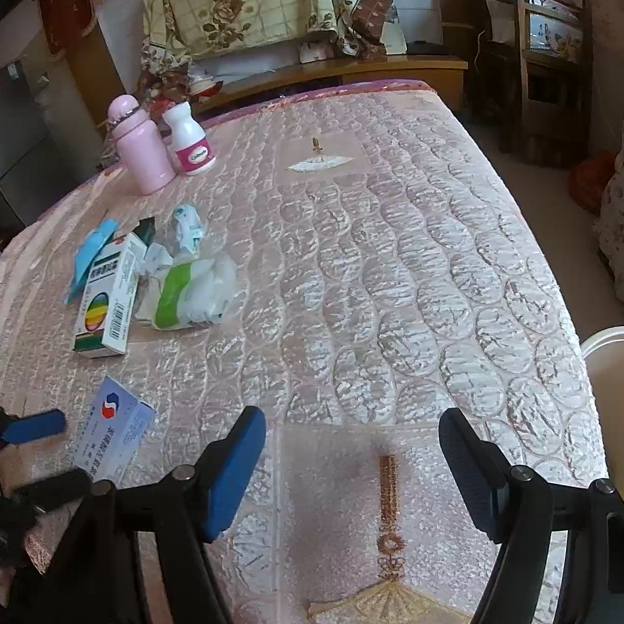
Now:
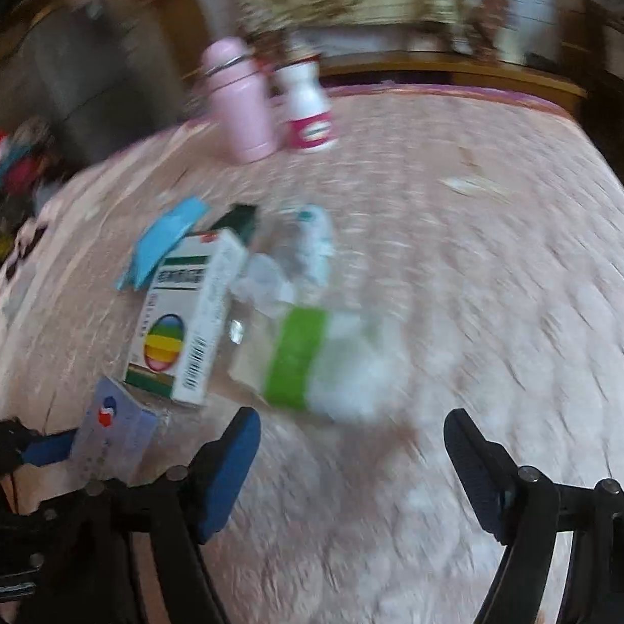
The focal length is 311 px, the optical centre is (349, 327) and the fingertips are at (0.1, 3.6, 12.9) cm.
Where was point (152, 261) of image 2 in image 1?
[85, 266]
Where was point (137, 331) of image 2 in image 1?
[80, 313]
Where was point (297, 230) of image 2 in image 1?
[174, 223]
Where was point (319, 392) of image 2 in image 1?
[183, 307]
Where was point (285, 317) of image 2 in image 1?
[166, 275]
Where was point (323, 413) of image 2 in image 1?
[187, 319]
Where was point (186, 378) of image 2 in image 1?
[112, 330]
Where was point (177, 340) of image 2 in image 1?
[104, 306]
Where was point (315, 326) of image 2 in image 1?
[184, 274]
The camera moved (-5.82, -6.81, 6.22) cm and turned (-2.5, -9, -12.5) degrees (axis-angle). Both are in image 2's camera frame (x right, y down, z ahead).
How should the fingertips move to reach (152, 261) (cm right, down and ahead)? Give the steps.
Match in image 1: (85, 266)
Lens distortion: too large to triangulate
Depth ~ 16.3 cm
Right of the camera ~ -12.3 cm
Down from the camera ~ -4.1 cm
Offset = (right, down, depth) - fingertips = (-12.3, -4.1, 16.3) - (0.1, 3.6, 12.9) = (-12.4, -7.7, 3.4) cm
Between the fingers? no
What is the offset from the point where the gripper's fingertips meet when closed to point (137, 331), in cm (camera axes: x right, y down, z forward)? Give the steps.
Match in image 1: (80, 313)
Lens distortion: too large to triangulate
Depth ~ 15.6 cm
Right of the camera ~ -12.8 cm
Down from the camera ~ 0.2 cm
Offset = (right, down, depth) - fingertips = (-12.8, 0.2, 15.6) - (0.1, 3.6, 12.9) = (-12.9, -3.4, 2.7) cm
Between the fingers? no
